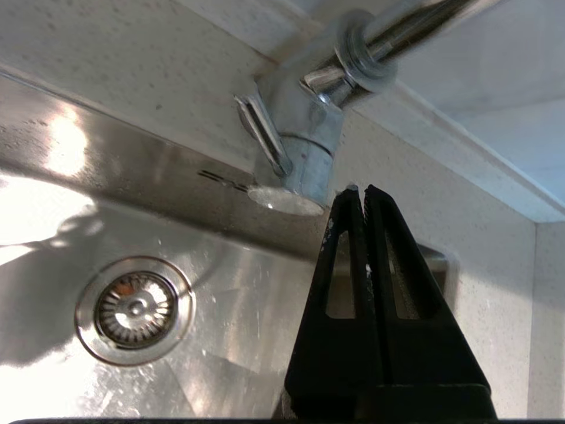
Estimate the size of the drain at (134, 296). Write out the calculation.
Real size ~ 12.2 cm
Edge pixels: (134, 257), (134, 364)
Size in the image = 364 - 257 = 107 px
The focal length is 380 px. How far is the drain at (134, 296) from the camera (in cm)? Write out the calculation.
Depth = focal length * real size / size in the image = 380 * 12.2 / 107 = 43.3 cm
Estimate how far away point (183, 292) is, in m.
0.46
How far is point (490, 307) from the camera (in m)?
0.45
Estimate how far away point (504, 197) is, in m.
0.48
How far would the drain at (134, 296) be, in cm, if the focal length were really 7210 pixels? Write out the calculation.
Depth = focal length * real size / size in the image = 7210 * 12.2 / 107 = 822.1 cm
